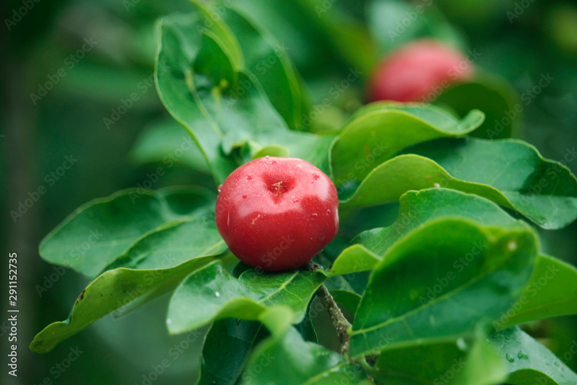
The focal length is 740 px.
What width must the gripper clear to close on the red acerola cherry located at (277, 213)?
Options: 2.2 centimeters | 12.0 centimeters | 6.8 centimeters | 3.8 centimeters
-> 2.2 centimeters
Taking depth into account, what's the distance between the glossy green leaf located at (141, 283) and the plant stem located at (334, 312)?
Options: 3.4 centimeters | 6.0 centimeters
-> 3.4 centimeters
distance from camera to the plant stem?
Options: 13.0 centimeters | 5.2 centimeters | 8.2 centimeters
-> 13.0 centimeters
